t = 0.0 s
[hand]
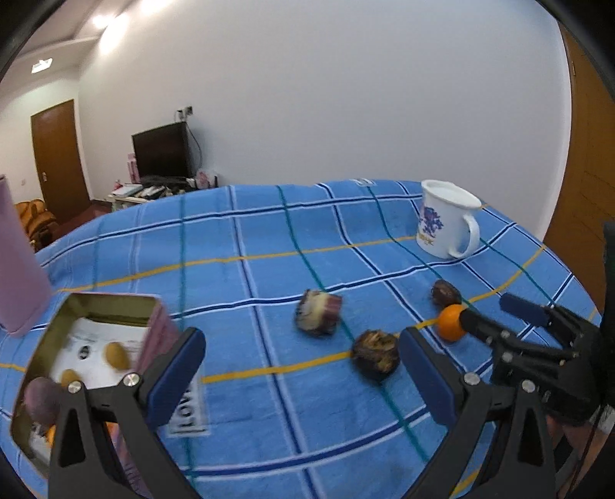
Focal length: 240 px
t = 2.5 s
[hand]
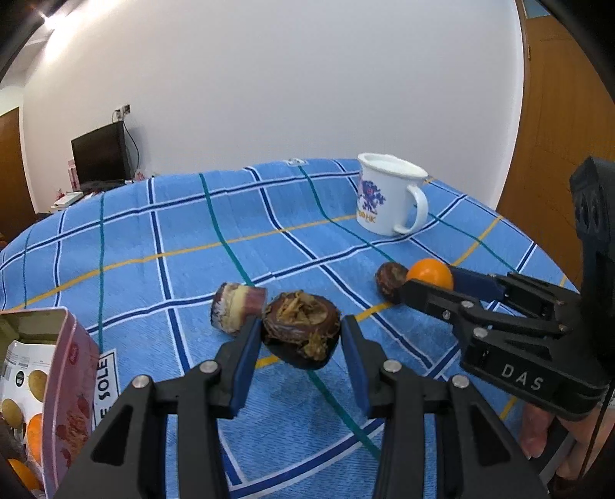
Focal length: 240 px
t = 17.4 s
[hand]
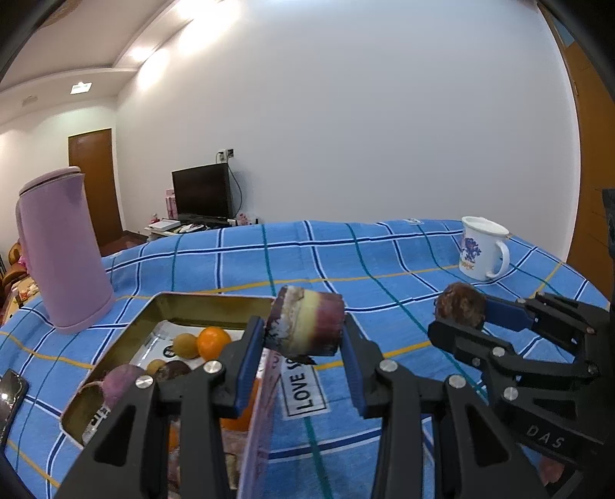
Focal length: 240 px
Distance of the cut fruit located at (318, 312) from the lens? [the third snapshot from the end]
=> 0.192 meters.
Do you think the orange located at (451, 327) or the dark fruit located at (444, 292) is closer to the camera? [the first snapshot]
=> The orange, I think.
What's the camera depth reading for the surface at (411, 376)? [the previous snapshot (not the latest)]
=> 0.069 meters from the camera.
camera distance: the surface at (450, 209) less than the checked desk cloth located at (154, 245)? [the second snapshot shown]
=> No
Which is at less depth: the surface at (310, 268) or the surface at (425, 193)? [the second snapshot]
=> It looks like the surface at (310, 268) is nearer.
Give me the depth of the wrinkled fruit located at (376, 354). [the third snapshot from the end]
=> The wrinkled fruit located at (376, 354) sits about 0.162 meters away.
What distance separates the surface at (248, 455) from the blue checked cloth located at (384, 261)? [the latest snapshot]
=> Somewhere around 0.361 meters.
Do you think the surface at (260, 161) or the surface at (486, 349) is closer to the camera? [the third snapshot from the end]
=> It looks like the surface at (486, 349) is nearer.
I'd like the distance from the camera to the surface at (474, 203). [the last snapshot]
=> That's 0.995 meters.
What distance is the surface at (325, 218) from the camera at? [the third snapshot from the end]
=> It's about 0.346 meters away.
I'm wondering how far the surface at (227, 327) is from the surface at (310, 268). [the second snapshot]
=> The distance is about 0.109 meters.
